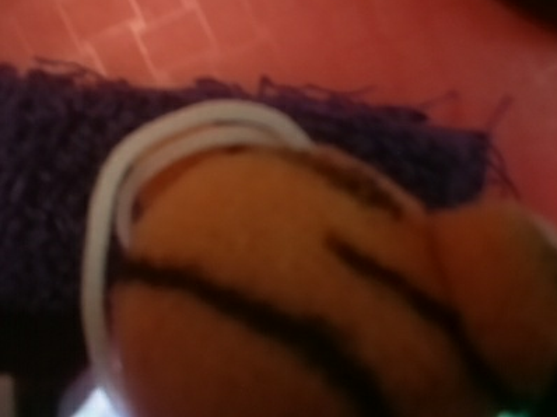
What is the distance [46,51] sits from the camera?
71mm

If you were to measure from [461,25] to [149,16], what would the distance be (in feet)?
0.177

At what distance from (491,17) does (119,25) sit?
65mm

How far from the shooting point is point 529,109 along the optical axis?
0.084 metres

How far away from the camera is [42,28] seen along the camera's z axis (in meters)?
0.071

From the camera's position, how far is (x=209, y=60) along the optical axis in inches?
2.95

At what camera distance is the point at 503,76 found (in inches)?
3.23

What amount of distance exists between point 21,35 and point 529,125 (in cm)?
9.1

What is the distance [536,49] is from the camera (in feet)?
0.268

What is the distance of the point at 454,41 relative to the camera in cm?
7.9

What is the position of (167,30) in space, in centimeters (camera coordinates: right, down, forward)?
(-1.8, -2.9, 7.3)

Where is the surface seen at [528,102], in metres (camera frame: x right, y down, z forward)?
(0.047, -0.020, 0.084)

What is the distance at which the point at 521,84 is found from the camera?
0.083 metres

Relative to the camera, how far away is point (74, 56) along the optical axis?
0.072m

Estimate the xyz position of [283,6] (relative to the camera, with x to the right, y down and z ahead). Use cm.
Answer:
(0.1, -3.4, 7.5)

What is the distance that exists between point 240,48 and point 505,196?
57 mm

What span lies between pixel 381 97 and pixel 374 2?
0.64 inches

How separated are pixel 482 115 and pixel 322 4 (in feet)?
0.117
